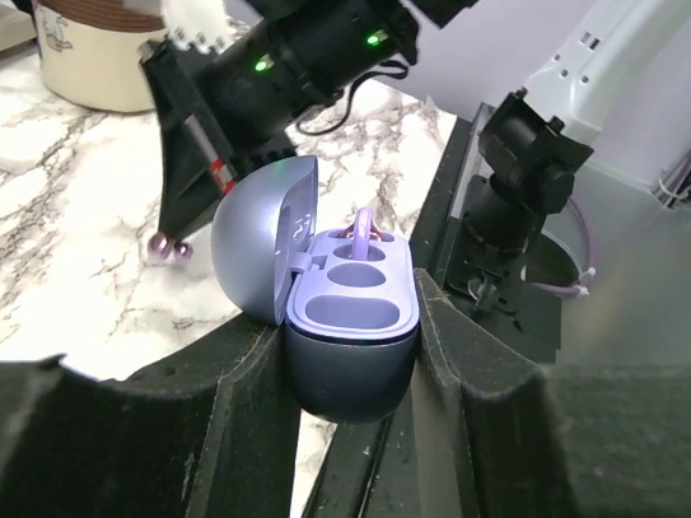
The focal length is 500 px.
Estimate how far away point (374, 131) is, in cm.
60.9
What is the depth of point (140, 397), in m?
0.045
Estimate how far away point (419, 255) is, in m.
0.468
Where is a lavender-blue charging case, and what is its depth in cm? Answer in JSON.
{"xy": [349, 313], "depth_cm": 10.1}
